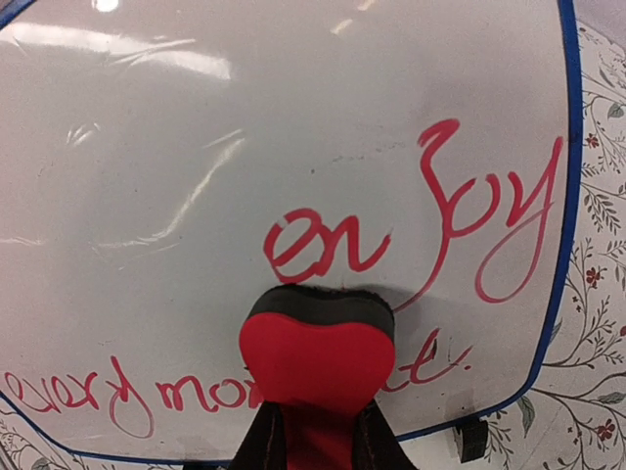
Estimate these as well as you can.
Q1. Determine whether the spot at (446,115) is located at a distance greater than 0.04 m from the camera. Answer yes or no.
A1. Yes

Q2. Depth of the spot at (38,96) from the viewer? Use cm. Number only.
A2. 6

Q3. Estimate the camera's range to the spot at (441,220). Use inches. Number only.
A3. 3

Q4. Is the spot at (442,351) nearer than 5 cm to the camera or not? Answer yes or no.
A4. No

